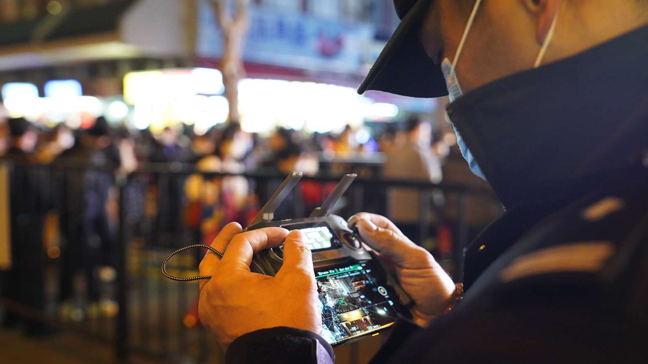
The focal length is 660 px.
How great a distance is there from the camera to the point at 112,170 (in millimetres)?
5103

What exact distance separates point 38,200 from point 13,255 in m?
0.53

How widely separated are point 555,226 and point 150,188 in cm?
685

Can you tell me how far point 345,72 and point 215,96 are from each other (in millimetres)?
5609

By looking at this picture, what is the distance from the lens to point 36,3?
24605 mm

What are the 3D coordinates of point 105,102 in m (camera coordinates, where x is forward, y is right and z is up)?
(21.25, -6.94, 2.52)

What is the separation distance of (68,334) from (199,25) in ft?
43.9

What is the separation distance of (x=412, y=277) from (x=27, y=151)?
286 inches

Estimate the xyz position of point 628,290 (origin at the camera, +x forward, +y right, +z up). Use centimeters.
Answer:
(63, 30, -11)

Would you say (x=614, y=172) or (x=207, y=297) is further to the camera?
(x=207, y=297)

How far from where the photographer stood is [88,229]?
252 inches

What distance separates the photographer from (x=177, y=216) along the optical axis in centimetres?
619

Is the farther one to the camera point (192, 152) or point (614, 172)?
point (192, 152)

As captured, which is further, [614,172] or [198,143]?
[198,143]

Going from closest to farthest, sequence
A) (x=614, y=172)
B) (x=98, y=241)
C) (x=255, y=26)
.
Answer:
1. (x=614, y=172)
2. (x=98, y=241)
3. (x=255, y=26)

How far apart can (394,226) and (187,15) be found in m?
17.7

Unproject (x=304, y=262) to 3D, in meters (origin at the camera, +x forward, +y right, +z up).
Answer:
(1.26, -0.04, -0.15)

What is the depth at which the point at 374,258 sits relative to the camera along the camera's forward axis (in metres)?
1.58

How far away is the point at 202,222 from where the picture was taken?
6.11 m

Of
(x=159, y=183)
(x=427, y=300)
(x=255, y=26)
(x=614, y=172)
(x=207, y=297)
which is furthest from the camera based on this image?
(x=255, y=26)

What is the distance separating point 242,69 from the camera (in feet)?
62.9

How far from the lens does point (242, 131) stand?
9.14 meters

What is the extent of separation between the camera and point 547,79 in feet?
2.89
